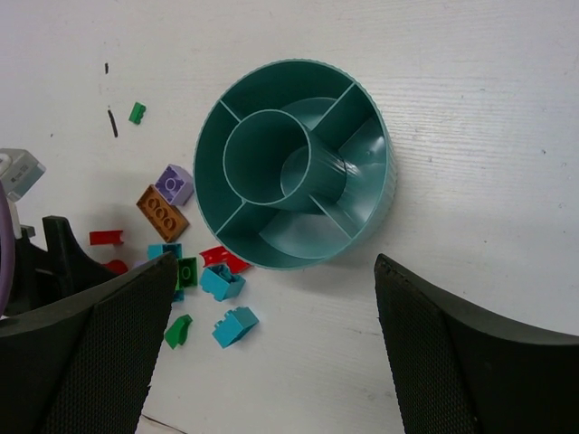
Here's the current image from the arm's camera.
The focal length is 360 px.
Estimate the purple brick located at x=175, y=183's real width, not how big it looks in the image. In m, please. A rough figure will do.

About 0.04 m

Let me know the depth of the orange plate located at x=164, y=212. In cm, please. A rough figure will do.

About 39 cm

